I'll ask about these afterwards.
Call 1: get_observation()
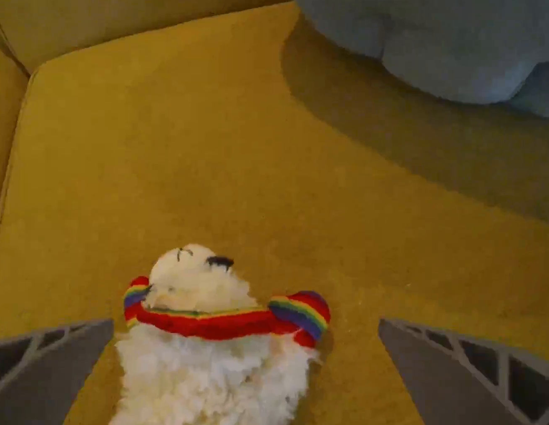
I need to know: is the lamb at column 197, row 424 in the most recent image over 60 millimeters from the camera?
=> Yes
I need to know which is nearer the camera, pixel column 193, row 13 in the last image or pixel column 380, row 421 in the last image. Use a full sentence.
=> Out of pixel column 193, row 13 in the last image and pixel column 380, row 421 in the last image, closest to the camera is pixel column 380, row 421 in the last image.
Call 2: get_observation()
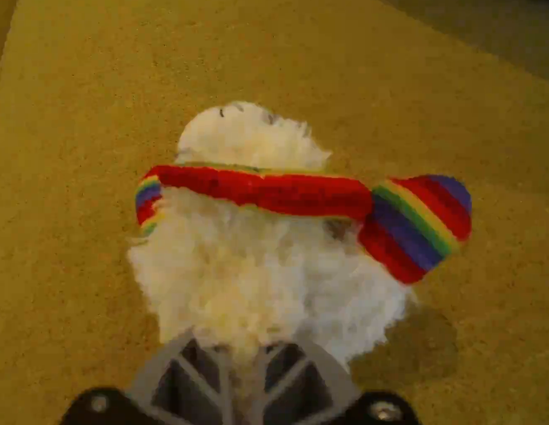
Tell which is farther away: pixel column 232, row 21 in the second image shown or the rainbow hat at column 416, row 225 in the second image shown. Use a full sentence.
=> Of the pair pixel column 232, row 21 in the second image shown and the rainbow hat at column 416, row 225 in the second image shown, the one farther out is pixel column 232, row 21 in the second image shown.
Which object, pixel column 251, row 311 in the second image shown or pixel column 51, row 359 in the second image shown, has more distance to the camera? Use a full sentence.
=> Ranking pixel column 251, row 311 in the second image shown and pixel column 51, row 359 in the second image shown by depth, the farther comes out as pixel column 51, row 359 in the second image shown.
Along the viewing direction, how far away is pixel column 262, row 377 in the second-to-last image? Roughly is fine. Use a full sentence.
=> Pixel column 262, row 377 in the second-to-last image lies at roughly 175 millimeters from the camera.
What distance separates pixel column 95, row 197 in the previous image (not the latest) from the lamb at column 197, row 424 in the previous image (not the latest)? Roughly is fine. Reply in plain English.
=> Straight-line distance, pixel column 95, row 197 in the previous image (not the latest) to the lamb at column 197, row 424 in the previous image (not the latest): 216 millimeters.
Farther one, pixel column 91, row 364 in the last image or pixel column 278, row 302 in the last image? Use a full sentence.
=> When pixel column 91, row 364 in the last image and pixel column 278, row 302 in the last image are compared by camera distance, the farther is pixel column 91, row 364 in the last image.
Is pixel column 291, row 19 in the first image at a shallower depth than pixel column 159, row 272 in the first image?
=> No
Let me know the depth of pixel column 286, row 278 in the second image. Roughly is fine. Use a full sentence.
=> Pixel column 286, row 278 in the second image appears at a camera distance of 96 millimeters.
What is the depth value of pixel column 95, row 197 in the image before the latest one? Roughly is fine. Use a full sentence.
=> Pixel column 95, row 197 in the image before the latest one lies at roughly 309 millimeters from the camera.
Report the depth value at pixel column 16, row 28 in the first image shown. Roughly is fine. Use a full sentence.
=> Relative to the camera, pixel column 16, row 28 in the first image shown sits at a depth of 534 millimeters.
